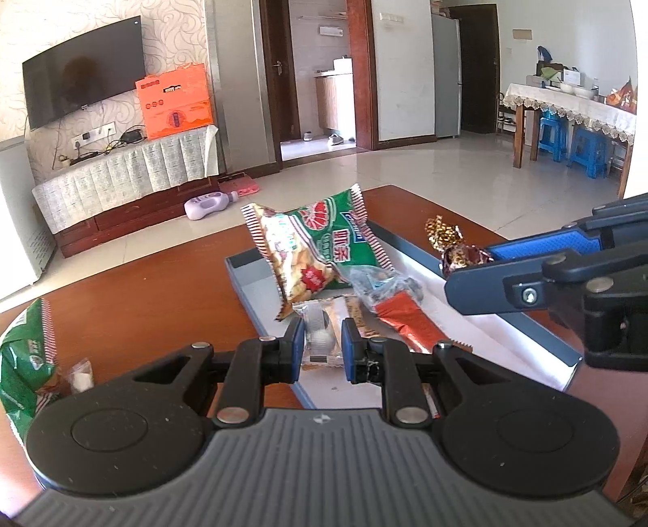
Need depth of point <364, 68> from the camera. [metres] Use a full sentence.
The depth of point <364, 68> is 2.35 meters.
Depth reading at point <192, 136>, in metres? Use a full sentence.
In this image, the depth of point <192, 136> is roughly 1.52 meters.
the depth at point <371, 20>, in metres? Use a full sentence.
Looking through the camera, point <371, 20> is about 2.10 meters away.
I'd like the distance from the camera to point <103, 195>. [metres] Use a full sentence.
In this image, the depth of point <103, 195> is roughly 1.40 meters.
